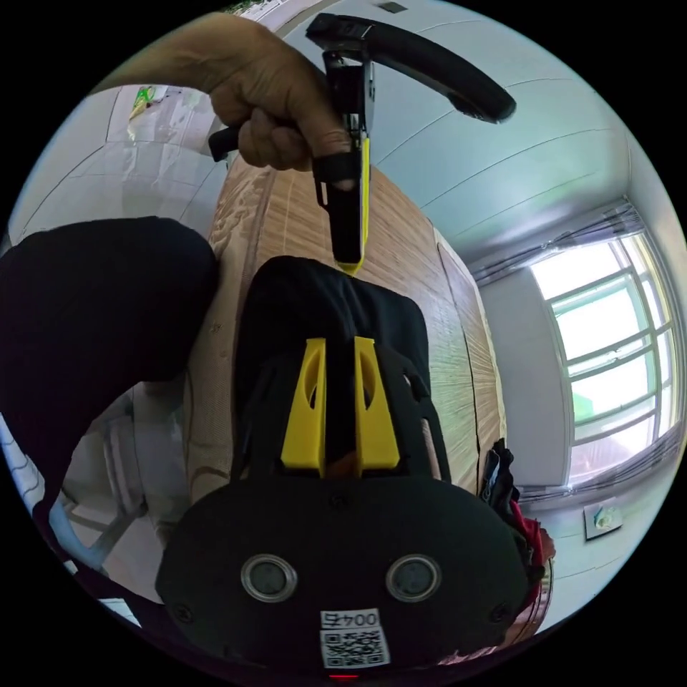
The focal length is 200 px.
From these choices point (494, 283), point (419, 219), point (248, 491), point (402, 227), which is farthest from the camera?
point (494, 283)

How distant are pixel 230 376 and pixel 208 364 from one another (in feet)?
0.150

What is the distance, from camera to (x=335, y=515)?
0.041 m

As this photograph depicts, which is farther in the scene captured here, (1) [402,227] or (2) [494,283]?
(2) [494,283]

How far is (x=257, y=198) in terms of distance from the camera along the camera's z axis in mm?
247

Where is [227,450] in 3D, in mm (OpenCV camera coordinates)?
(-110, 96, 155)

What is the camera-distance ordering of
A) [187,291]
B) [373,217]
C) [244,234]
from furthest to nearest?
[373,217]
[244,234]
[187,291]

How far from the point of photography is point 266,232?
9.22 inches

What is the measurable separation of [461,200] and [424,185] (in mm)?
389

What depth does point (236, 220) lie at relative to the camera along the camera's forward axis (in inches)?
9.51

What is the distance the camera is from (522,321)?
1.492 meters

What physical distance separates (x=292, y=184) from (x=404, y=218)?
484mm

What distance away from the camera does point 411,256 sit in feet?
1.774

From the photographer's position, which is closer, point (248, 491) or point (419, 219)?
point (248, 491)

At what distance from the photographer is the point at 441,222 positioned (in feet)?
4.941

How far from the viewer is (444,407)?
17.72 inches

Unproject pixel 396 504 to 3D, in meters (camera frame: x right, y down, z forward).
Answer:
(0.014, 0.042, 0.042)

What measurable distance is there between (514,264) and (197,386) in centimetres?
264.4

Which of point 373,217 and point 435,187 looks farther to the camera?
point 435,187

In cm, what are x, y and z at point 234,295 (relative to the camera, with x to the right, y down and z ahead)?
(-12.0, -5.7, 19.3)

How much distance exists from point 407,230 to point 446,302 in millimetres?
291

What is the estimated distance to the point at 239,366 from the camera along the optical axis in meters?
0.170

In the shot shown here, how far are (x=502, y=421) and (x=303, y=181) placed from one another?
158.7 cm
